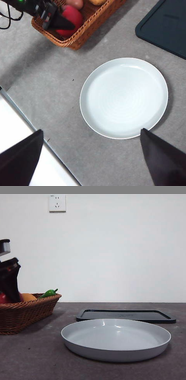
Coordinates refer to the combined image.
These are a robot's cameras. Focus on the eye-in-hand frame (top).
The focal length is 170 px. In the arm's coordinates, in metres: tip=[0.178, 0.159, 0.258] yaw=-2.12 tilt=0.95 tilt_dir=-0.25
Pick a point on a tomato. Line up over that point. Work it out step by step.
Tomato: at (70, 17)
Going straight down, the gripper lands at: (140, 170)
Gap right in the image ≈ -0.120 m
Gap up in the image ≈ 0.352 m
Image right, in the arm's axes = (cos(yaw), sin(yaw)) = (cos(-2.12), sin(-2.12)) = (-0.522, -0.853)
Image up, in the arm's axes = (-sin(yaw), cos(yaw)) = (0.853, -0.522)
Move = gap right · image right + gap up · image up = -0.120 · (-0.522, -0.853) + 0.352 · (0.853, -0.522) = (0.363, -0.081) m
Goal = tip + move = (0.178, 0.159) + (0.363, -0.081) = (0.541, 0.078) m
Length of the move = √(0.363² + (-0.081)²) = 0.372 m
Lined up before the move (within 0.02 m)? 0.372 ≥ 0.02, so no
